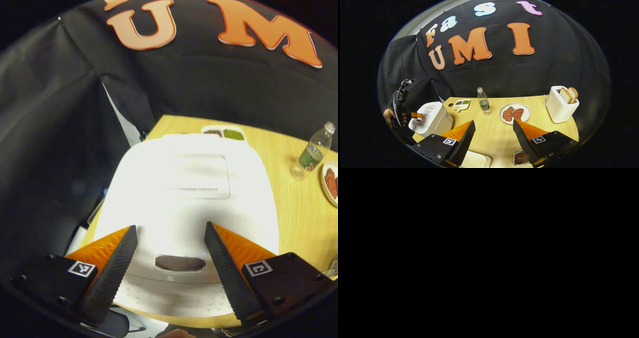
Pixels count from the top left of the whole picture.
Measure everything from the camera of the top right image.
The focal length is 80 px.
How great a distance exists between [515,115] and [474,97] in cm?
51.9

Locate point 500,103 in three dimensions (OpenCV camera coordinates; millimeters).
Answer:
(86, 176, 599)

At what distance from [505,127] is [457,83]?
26.43 inches

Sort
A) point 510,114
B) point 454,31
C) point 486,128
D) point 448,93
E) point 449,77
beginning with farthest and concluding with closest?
1. point 448,93
2. point 449,77
3. point 454,31
4. point 510,114
5. point 486,128

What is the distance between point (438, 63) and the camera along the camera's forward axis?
0.733 m

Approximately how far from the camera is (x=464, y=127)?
108 millimetres

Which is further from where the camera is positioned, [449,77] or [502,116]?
[449,77]

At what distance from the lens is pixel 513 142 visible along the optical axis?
0.258m

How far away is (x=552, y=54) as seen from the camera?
1.354 ft

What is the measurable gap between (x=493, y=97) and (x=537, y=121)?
19.00 inches

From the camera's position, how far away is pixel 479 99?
1.480 ft

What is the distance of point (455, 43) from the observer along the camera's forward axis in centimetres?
56.0

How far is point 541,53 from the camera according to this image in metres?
0.445

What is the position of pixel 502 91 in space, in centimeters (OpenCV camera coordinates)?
(11.3, 7.2, 69.1)

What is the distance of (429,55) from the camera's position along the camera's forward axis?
70.8 cm

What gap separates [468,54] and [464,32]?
0.236 m

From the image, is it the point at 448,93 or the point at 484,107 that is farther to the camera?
the point at 448,93
